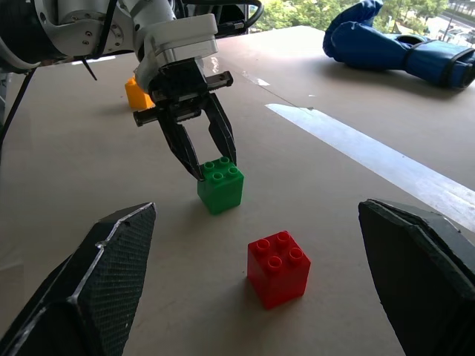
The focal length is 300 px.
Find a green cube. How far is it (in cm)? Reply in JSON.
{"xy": [220, 190], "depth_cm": 25.3}
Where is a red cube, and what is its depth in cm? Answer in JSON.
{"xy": [277, 263], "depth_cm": 18.4}
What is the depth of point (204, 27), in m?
0.227
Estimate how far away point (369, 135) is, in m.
0.377
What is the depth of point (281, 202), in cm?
28.2
